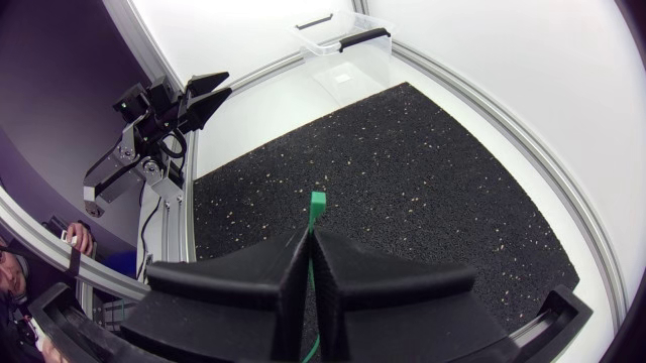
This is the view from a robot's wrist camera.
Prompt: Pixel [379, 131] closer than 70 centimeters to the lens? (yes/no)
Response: yes

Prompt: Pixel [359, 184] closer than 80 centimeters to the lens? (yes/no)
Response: yes

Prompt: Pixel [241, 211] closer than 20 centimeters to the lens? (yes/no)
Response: no

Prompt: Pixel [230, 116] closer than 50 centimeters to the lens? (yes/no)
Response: no

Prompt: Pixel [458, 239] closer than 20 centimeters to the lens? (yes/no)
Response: no

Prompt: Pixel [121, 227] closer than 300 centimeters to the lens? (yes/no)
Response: yes

